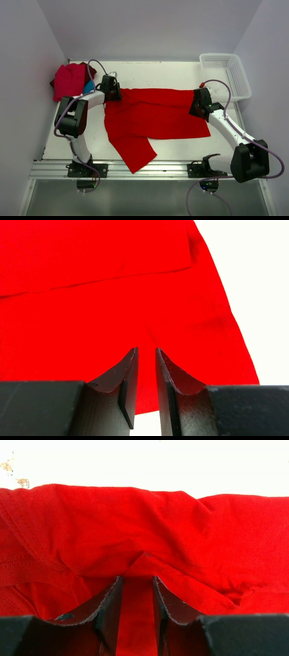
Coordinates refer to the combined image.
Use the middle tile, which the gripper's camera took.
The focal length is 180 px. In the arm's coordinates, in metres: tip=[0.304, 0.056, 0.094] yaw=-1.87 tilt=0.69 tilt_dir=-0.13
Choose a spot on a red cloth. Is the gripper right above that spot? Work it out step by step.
Red cloth: pixel (90, 287)
Spot straight below the gripper: (156, 332)
Gap right in the image ≈ -0.083 m
Gap up in the image ≈ 0.056 m
Image right, in the arm's axes = (cos(yaw), sin(yaw)) = (cos(-1.87), sin(-1.87)) = (-0.295, -0.956)
Image up, in the arm's axes = (-sin(yaw), cos(yaw)) = (0.956, -0.295)
Move = gap right · image right + gap up · image up = -0.083 · (-0.295, -0.956) + 0.056 · (0.956, -0.295) = (0.078, 0.063) m
Goal = tip + move = (0.304, 0.056) + (0.078, 0.063) = (0.382, 0.119) m
Length of the move = √(0.078² + 0.063²) = 0.100 m
Lined up (within 0.02 m)? 0.100 ≥ 0.02, so no
